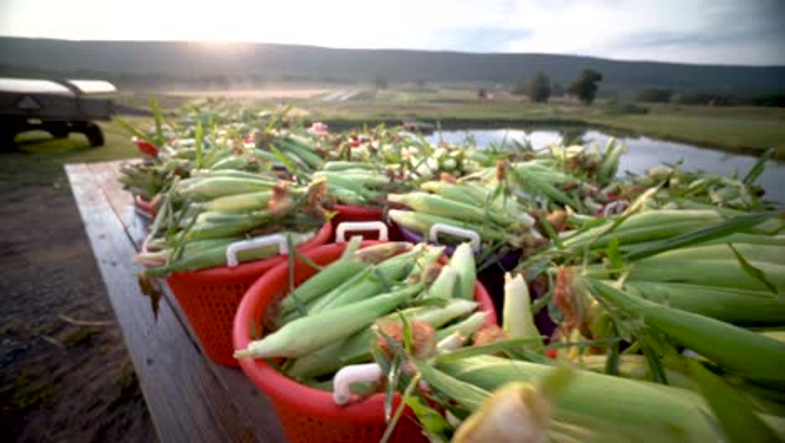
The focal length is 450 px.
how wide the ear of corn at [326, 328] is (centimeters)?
5.2
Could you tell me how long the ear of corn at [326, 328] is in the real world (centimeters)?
31.3
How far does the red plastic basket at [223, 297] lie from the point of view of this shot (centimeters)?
98.7
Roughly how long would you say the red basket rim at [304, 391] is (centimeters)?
36.2
